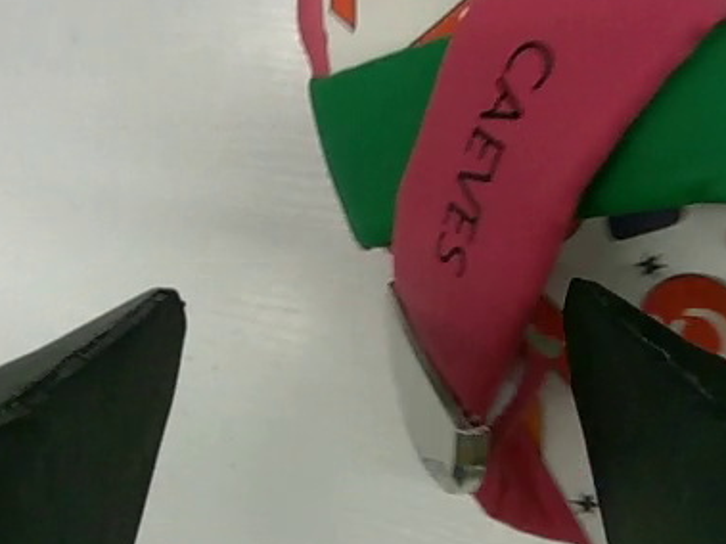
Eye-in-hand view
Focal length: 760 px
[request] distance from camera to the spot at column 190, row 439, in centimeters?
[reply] Its depth is about 27.9 cm.
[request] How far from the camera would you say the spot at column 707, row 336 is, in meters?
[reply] About 0.163 m.
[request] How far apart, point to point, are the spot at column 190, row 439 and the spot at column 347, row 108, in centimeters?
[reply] approx 15.2 cm
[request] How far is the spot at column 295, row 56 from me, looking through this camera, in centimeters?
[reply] 23.3 cm.
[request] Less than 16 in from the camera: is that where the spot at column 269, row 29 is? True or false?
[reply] True
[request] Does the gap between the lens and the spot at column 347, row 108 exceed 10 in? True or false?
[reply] False
